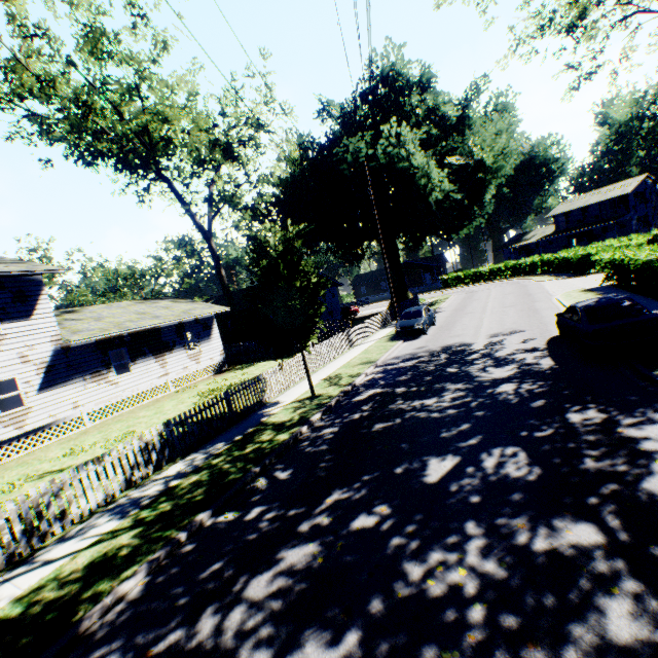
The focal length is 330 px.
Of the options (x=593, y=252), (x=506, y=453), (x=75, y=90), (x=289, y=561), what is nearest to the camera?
(x=289, y=561)

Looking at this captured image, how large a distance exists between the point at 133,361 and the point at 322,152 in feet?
107

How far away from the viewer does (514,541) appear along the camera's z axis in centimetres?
461

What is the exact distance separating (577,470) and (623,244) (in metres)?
35.6

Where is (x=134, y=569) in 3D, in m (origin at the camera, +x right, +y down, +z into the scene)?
(-3.39, 4.17, 5.72)

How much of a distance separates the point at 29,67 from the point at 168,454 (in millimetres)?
31182

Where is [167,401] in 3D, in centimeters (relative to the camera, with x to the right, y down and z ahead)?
(-942, 422, 1914)

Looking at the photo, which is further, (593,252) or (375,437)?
(593,252)

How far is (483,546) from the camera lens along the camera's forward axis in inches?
183

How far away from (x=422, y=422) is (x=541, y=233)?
65.1 metres

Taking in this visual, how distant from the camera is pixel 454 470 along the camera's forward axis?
651cm

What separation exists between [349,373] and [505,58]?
20.3 metres

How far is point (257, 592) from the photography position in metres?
4.78

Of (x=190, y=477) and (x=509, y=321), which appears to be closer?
(x=190, y=477)

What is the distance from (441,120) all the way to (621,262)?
24.5 metres

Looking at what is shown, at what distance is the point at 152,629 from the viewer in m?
4.59

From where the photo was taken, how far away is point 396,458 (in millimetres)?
7457

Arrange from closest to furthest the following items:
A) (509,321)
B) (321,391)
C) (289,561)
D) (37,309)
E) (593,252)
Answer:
1. (289,561)
2. (321,391)
3. (37,309)
4. (509,321)
5. (593,252)

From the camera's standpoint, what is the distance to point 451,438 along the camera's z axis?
772 cm

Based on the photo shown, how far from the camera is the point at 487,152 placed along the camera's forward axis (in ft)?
104

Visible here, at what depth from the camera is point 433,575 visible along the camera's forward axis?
173 inches

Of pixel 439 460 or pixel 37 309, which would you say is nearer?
pixel 439 460

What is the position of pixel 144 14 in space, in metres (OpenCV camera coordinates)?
(-10.55, -17.96, 18.81)
